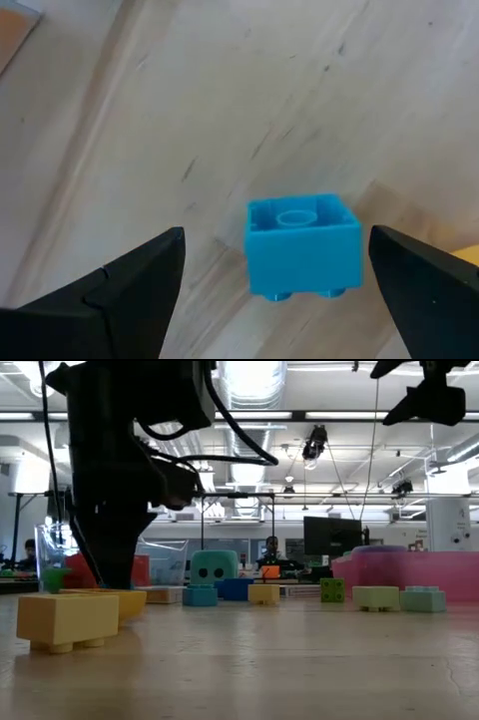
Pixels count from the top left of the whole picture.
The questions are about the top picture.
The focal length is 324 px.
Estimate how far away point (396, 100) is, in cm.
10.9
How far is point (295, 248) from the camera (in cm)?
8.7
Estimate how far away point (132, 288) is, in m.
0.07
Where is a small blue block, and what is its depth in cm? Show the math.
Location: (304, 244)
Edge pixels: (245, 251), (362, 242)
Apparent size = √((362 − 245)² + (251 − 242)²) = 117 px
Physical size ≈ 3.1 cm
Depth = focal length × physical size ÷ apparent size = 324 × 3.1 ÷ 117 = 8.6 cm
